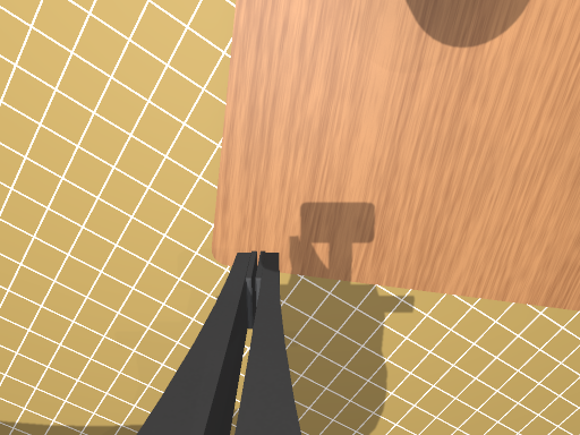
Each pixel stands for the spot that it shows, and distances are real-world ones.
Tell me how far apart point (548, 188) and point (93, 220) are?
329mm

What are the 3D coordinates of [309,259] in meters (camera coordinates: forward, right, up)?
(0.286, 0.015, -0.032)

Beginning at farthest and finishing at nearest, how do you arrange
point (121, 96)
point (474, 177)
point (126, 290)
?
point (126, 290) > point (474, 177) > point (121, 96)

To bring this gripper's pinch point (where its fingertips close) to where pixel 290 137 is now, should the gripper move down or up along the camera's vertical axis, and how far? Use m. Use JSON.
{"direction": "up", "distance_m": 0.071}

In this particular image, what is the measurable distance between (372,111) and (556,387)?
0.301 meters

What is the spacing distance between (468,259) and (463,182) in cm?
6.2

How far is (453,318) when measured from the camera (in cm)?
31.0

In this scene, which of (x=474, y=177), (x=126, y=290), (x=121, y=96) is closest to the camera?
(x=121, y=96)

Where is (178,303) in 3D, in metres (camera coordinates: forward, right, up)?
(0.298, -0.088, -0.067)

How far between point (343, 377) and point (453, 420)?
11.6 centimetres

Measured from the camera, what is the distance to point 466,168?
0.871ft

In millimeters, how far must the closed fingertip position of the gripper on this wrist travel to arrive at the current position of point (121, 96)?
188

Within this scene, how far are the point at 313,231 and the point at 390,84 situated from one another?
0.370 feet

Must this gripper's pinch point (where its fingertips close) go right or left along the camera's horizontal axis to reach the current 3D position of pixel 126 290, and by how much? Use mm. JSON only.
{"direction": "left", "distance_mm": 117}

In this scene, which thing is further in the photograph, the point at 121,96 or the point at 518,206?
the point at 518,206

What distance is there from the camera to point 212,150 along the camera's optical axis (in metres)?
0.259

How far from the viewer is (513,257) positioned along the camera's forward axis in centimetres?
29.0

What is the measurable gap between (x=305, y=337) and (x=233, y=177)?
0.145 m

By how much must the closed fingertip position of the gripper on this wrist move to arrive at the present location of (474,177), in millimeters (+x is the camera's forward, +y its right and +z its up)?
(149, 140, 46)

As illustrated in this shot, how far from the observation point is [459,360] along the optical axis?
0.324m

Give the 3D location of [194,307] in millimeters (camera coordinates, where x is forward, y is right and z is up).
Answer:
(300, -76, -71)

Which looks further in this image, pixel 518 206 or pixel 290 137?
pixel 518 206

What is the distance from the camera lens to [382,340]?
0.315 m

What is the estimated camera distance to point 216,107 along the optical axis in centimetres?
25.0

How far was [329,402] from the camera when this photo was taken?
336 millimetres

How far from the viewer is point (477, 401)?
0.340 metres
